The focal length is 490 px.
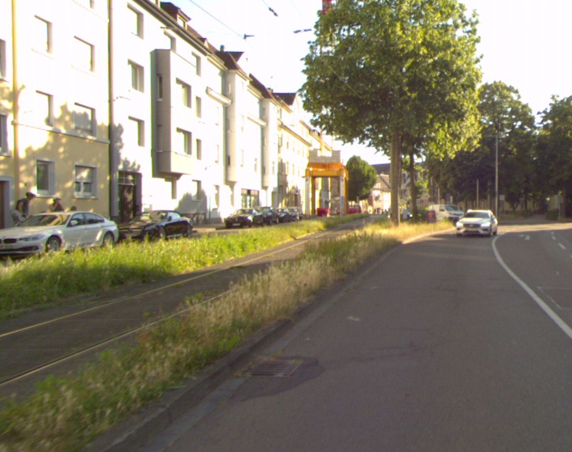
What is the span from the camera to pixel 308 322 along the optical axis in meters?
7.44

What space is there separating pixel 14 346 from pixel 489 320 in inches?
259

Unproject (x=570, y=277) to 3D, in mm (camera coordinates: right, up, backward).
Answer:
(8175, -1550, -12681)

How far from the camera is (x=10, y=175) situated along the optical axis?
23.7 metres

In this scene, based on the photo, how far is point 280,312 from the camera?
7.38 meters

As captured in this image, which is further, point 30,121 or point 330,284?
point 30,121

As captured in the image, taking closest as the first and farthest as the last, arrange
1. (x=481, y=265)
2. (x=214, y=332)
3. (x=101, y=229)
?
1. (x=214, y=332)
2. (x=481, y=265)
3. (x=101, y=229)

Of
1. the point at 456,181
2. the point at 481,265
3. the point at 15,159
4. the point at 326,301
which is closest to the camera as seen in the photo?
the point at 326,301

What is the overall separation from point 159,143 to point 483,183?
1447 inches

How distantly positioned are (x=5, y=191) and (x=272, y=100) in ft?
123

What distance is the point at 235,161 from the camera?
153 ft

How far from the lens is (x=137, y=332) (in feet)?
26.0

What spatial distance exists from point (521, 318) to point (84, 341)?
6.46m

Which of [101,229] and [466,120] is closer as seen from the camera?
[101,229]

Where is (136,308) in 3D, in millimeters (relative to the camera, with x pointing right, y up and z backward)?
(-2301, -1417, -9807)

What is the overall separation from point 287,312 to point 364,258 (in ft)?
19.6

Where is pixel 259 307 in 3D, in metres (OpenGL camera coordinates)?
(-0.23, -1.08, -7.02)

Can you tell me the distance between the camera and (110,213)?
30.1 metres

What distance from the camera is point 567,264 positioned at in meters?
15.6

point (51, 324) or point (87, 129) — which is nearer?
point (51, 324)

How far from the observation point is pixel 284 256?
18.2 metres

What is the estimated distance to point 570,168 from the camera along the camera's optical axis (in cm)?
4943

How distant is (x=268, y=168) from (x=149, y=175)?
25400mm
